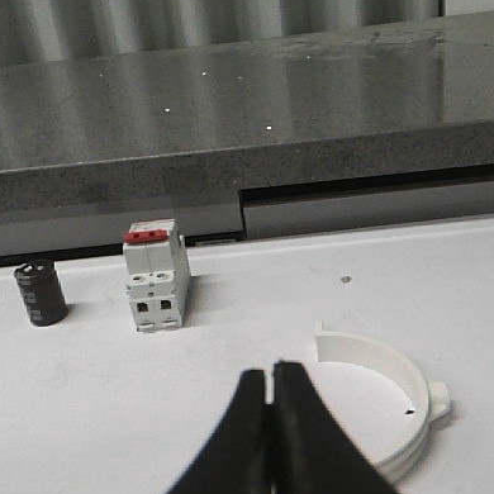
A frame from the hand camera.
The cylinder: how long, in metres?
=> 0.052 m.
Report the depth value at the cylinder. I need it in metres.
=> 0.486 m.
